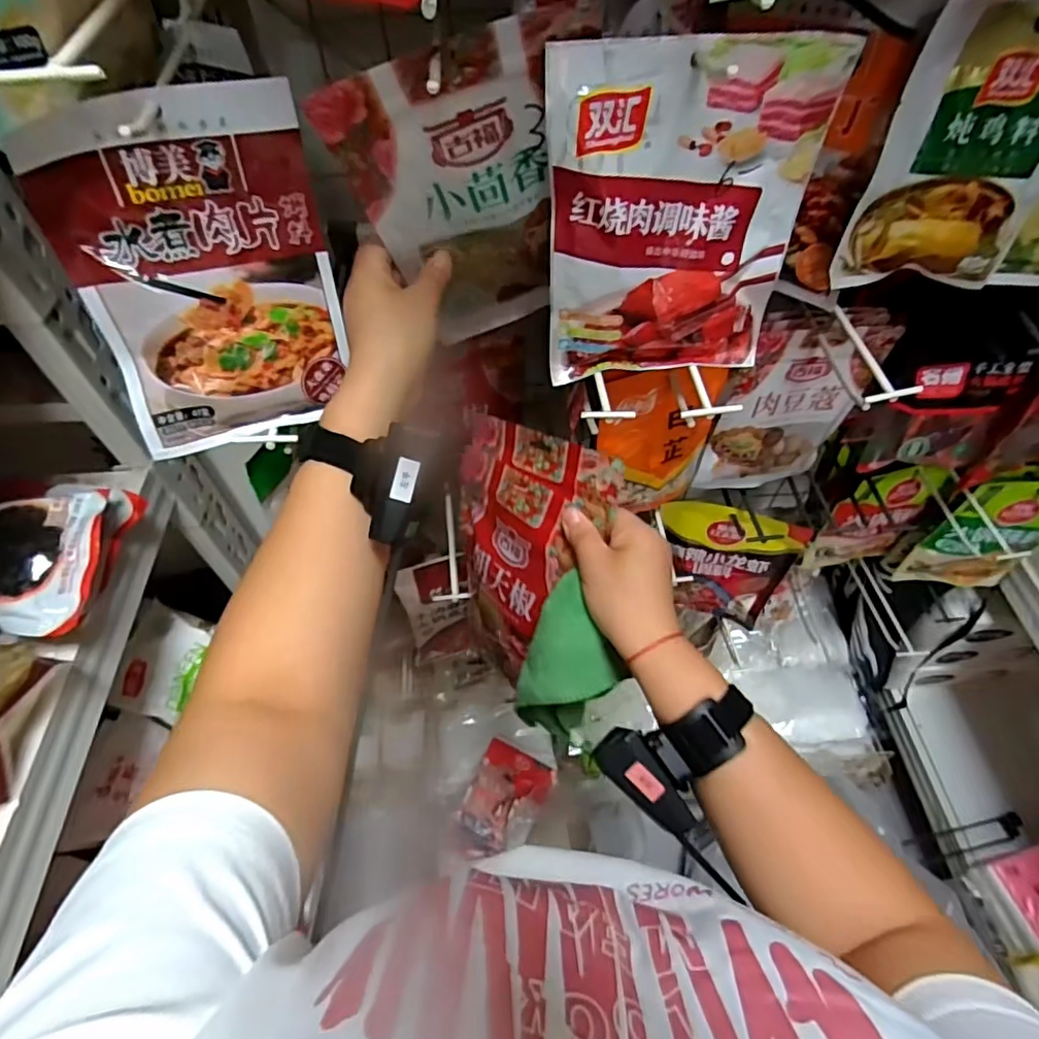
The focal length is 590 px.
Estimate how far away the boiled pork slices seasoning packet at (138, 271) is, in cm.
36.0
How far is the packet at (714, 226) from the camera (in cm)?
37.1
